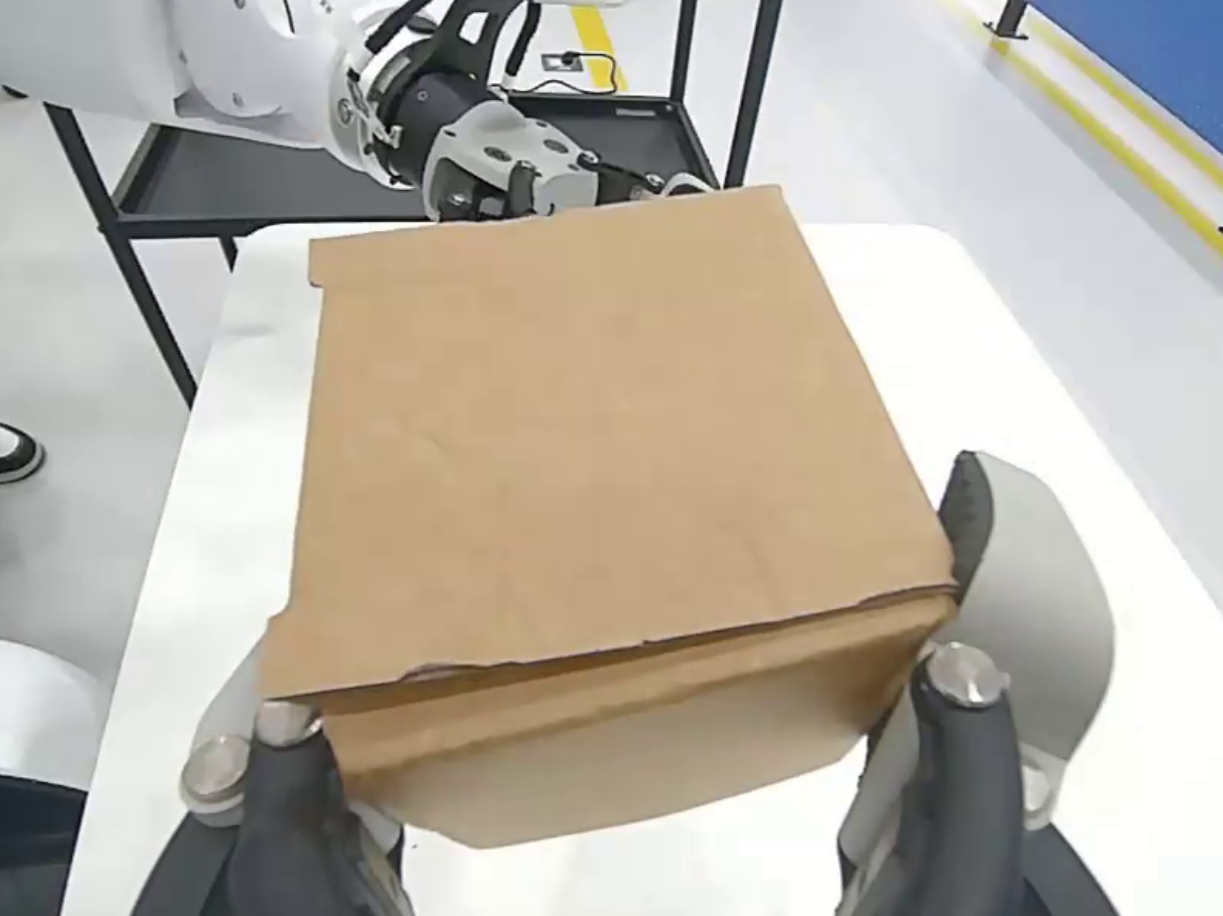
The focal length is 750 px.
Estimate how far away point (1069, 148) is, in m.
2.315
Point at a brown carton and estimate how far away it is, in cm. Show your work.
Location: (623, 548)
Edge pixels: (295, 555), (918, 481)
Span in pixels = √((918 − 295)² + (555 − 481)²) = 627 px
Actual span ≈ 8.0 cm
Distance from the camera = focal length × actual span / span in pixels = 750 × 8.0 / 627 = 9.6 cm
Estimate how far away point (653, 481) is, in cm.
9.8
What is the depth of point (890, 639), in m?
0.090
